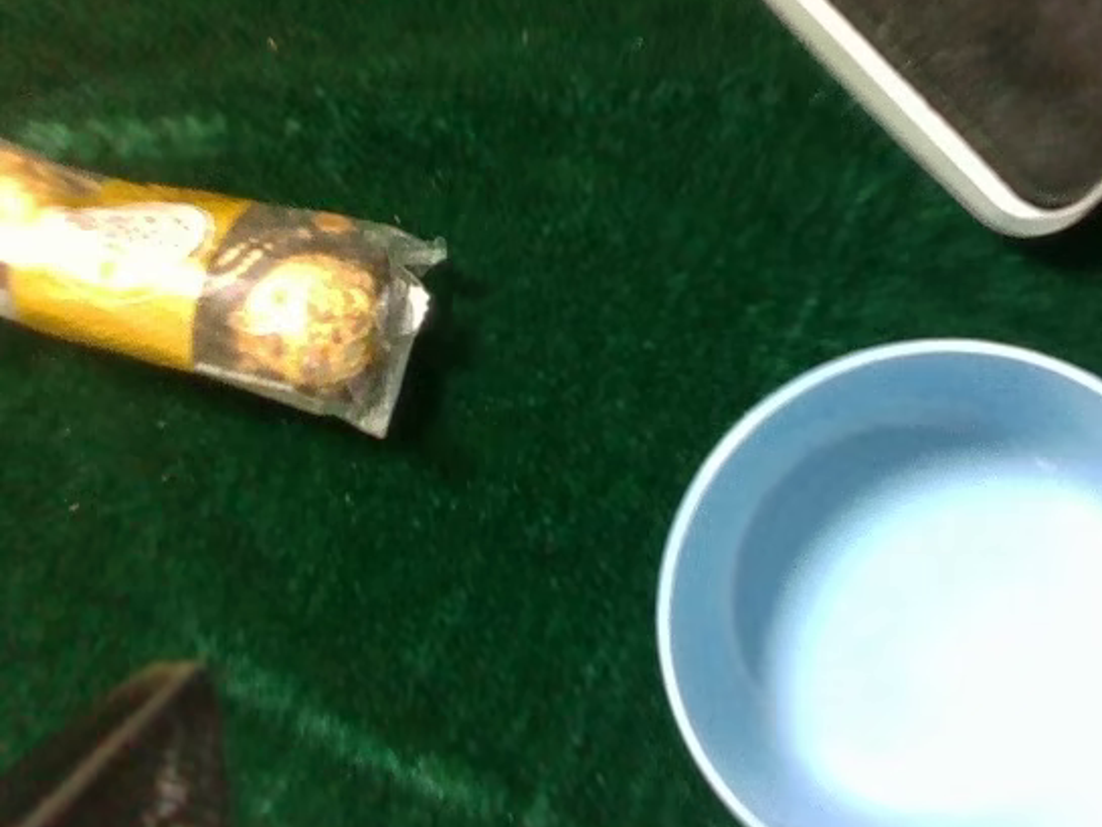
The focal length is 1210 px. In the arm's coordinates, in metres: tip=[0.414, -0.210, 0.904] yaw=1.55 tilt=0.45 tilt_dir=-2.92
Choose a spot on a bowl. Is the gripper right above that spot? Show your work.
Bowl: pixel (945, 565)
Spot straight below the gripper: (742, 593)
Gap right in the image ≈ 0.049 m
Gap up in the image ≈ 0.007 m
Image right, in the arm's axes = (cos(yaw), sin(yaw)) = (cos(1.55), sin(1.55)) = (0.021, 1.000)
Image up, in the arm's axes = (-sin(yaw), cos(yaw)) = (-1.000, 0.021)
Move = gap right × image right + gap up × image up = 0.049 × (0.021, 1.000) + 0.007 × (-1.000, 0.021) = (-0.006, 0.049) m
Goal = tip + move = (0.414, -0.210) + (-0.006, 0.049) = (0.408, -0.161) m
Distance to move = √((-0.006)² + 0.049²) = 0.049 m
Lined up (within 0.02 m)? 0.049 ≥ 0.02, so no
